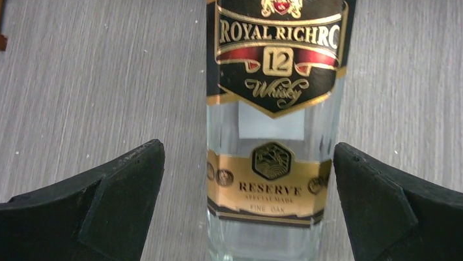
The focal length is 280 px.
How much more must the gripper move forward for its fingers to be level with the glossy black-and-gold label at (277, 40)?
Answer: To be level with the glossy black-and-gold label at (277, 40), the gripper must still advance 1.5 cm.
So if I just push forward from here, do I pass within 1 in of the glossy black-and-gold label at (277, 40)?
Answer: Nope.
